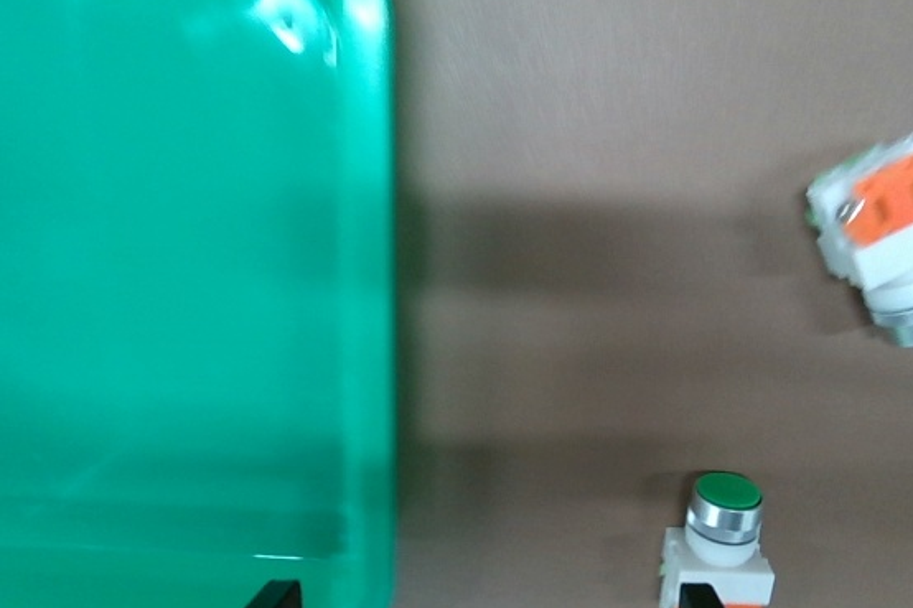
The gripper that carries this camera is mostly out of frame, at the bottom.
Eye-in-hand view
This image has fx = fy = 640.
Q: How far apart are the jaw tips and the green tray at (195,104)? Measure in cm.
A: around 18.1cm
